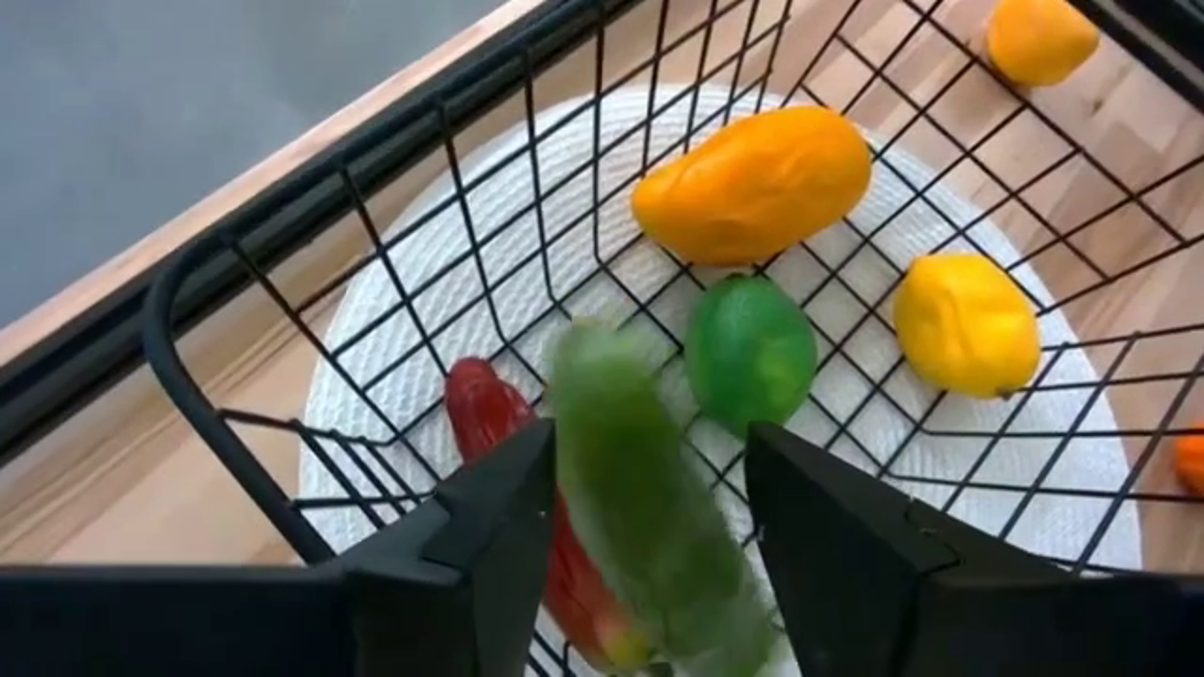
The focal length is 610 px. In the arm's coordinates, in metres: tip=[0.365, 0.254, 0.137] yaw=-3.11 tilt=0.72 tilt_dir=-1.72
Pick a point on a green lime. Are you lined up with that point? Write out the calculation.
Green lime: at (749, 337)
Where the gripper would land if lowered straight down: (635, 470)
Offset right in the image ≈ 0.062 m
Offset up in the image ≈ 0.064 m
Image right, in the arm's axes = (cos(yaw), sin(yaw)) = (cos(-3.11), sin(-3.11)) = (-1.000, -0.032)
Image up, in the arm's axes = (-sin(yaw), cos(yaw)) = (0.032, -1.000)
Move = offset right × image right + offset up × image up = 0.062 × (-1.000, -0.032) + 0.064 × (0.032, -1.000) = (-0.060, -0.066) m
Goal = tip + move = (0.365, 0.254) + (-0.060, -0.066) = (0.305, 0.188) m
Length of the move = √((-0.060)² + (-0.066)²) = 0.089 m
Lined up (within 0.02 m)? 0.089 ≥ 0.02, so no
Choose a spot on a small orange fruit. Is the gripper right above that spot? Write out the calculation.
Small orange fruit: at (1043, 38)
Where the gripper would land if lowered straight down: (635, 470)
Offset right in the image ≈ 0.255 m
Offset up in the image ≈ 0.256 m
Image right, in the arm's axes = (cos(yaw), sin(yaw)) = (cos(-3.11), sin(-3.11)) = (-1.000, -0.032)
Image up, in the arm's axes = (-sin(yaw), cos(yaw)) = (0.032, -1.000)
Move = offset right × image right + offset up × image up = 0.255 × (-1.000, -0.032) + 0.256 × (0.032, -1.000) = (-0.247, -0.264) m
Goal = tip + move = (0.365, 0.254) + (-0.247, -0.264) = (0.118, -0.010) m
Length of the move = √((-0.247)² + (-0.264)²) = 0.362 m
Lined up (within 0.02 m)? 0.362 ≥ 0.02, so no
